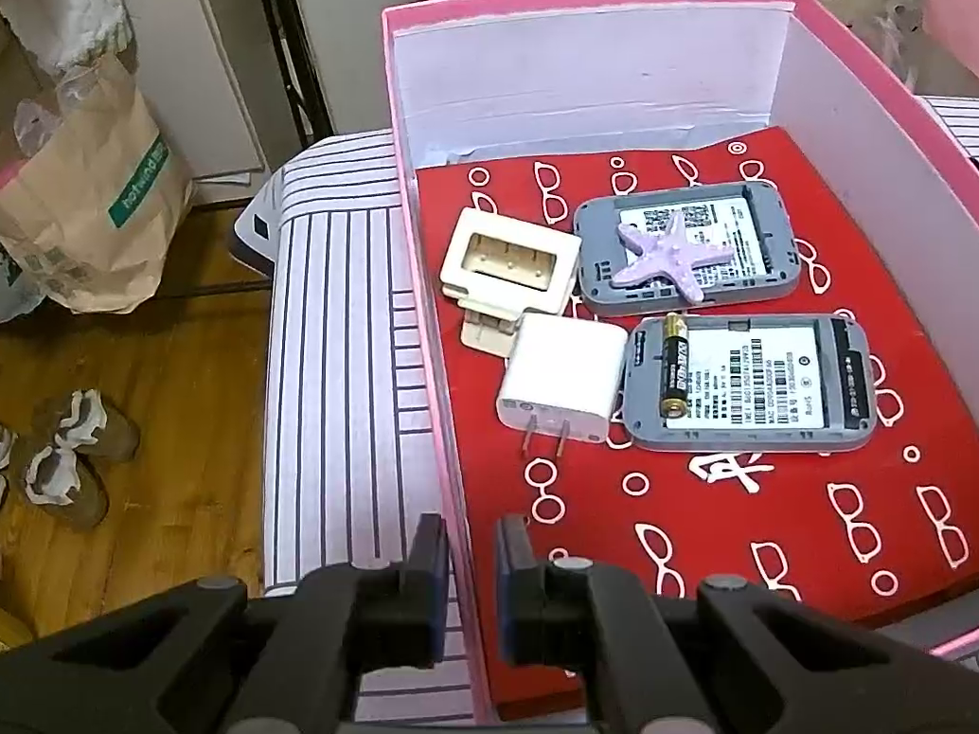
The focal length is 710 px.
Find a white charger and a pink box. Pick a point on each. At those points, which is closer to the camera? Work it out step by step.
White charger: pixel (563, 369), depth ≈ 26.1 cm
Pink box: pixel (596, 66), depth ≈ 31.5 cm
Comparison: 26.1 < 31.5
Answer: white charger
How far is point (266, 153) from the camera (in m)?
1.277
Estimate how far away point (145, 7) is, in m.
0.993
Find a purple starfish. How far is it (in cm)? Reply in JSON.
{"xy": [669, 254], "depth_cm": 28.3}
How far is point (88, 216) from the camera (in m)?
0.910
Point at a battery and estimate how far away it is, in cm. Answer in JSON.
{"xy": [674, 331], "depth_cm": 27.3}
